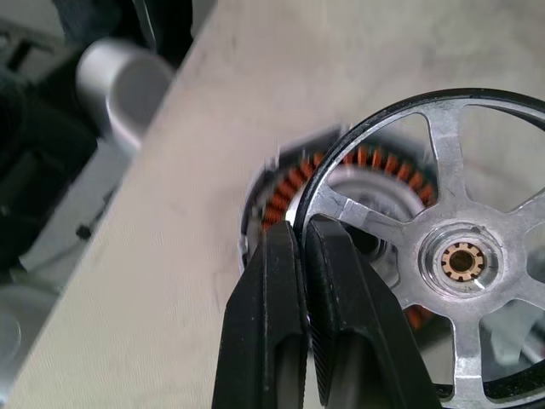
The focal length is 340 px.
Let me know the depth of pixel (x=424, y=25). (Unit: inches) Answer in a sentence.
Pixel (x=424, y=25) is at a depth of 7.5 inches.

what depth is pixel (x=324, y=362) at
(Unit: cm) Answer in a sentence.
Looking through the camera, pixel (x=324, y=362) is about 6.6 centimetres away.

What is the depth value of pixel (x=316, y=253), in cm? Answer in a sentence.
In camera coordinates, pixel (x=316, y=253) has a depth of 7.7 centimetres.

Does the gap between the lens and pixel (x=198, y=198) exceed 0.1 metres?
yep

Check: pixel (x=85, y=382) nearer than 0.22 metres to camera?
yep

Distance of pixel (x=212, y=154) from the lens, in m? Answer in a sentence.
From the viewpoint of this photo, pixel (x=212, y=154) is 0.173 metres away.

